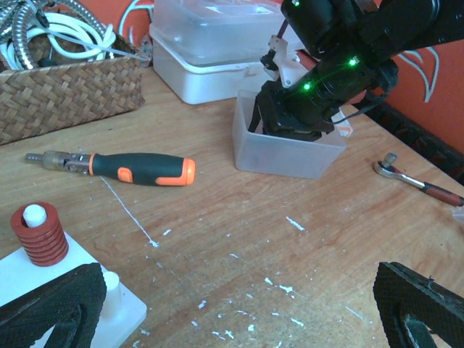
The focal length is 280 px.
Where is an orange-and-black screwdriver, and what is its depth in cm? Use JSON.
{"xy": [141, 169], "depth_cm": 32.0}
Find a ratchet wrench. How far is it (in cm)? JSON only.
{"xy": [417, 184], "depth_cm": 47.5}
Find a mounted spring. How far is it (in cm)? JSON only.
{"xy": [38, 236], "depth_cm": 20.7}
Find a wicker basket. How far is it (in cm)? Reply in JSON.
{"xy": [65, 93], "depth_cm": 33.5}
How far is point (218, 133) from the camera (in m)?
0.452
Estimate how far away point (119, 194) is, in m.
0.324
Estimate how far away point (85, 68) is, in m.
0.334
